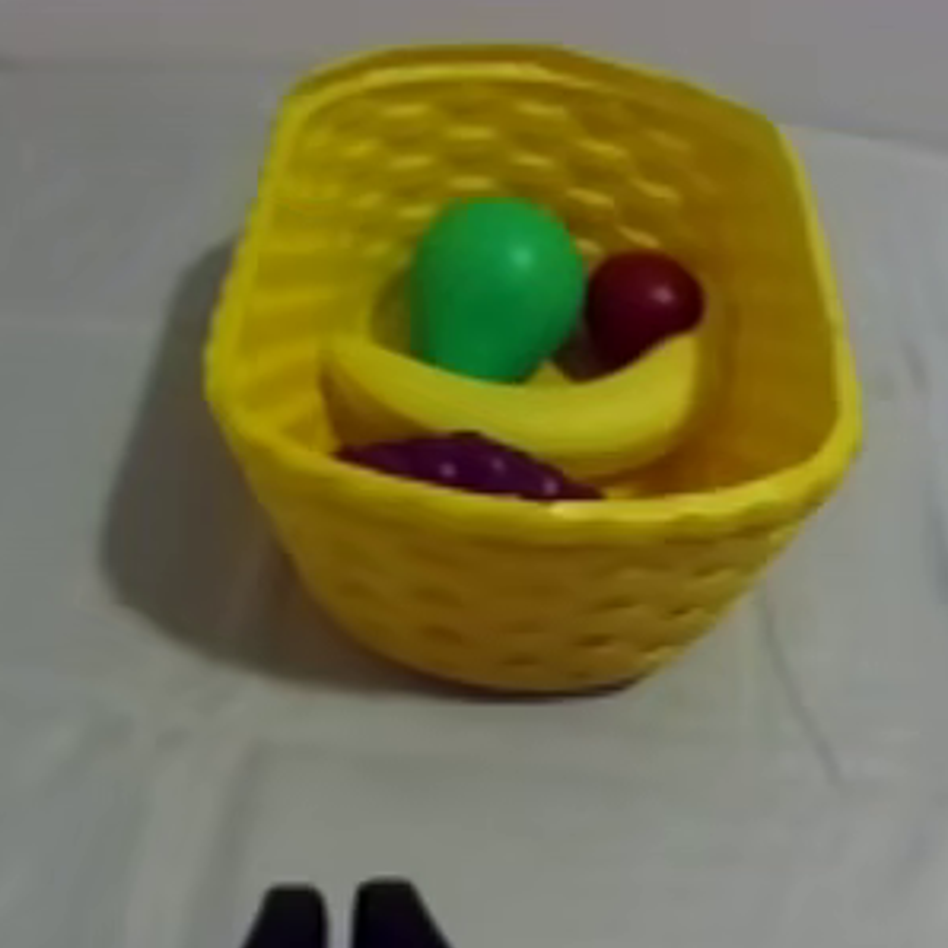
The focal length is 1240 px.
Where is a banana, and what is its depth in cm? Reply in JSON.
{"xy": [602, 424], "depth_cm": 42.0}
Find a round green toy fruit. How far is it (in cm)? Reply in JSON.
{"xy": [497, 262], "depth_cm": 44.2}
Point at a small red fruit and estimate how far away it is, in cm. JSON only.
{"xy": [647, 291], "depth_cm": 45.1}
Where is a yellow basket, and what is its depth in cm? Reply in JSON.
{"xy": [526, 596], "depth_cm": 33.9}
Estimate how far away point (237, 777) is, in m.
0.384
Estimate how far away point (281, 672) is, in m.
0.405
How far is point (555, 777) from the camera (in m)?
0.379
